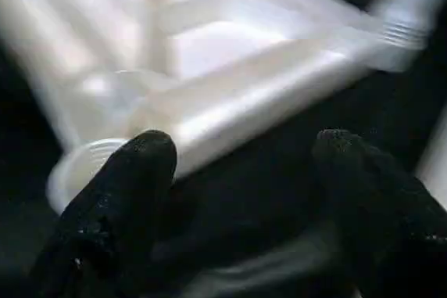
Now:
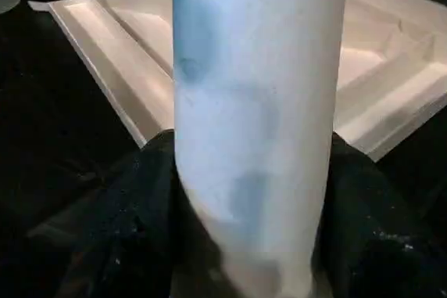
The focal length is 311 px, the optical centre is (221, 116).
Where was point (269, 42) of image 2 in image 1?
out of view
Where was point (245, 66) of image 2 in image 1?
out of view
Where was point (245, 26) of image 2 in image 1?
out of view
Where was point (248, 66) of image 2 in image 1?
out of view
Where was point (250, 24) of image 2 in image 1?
out of view
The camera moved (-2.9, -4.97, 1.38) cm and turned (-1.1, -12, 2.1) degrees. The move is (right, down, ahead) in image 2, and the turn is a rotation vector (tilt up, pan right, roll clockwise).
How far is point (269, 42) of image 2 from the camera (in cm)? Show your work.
In image 1: out of view, so can't triangulate
Estimated depth ≈ 6.7 cm
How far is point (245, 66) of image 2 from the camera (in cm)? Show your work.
In image 1: out of view, so can't triangulate
Estimated depth ≈ 6.9 cm
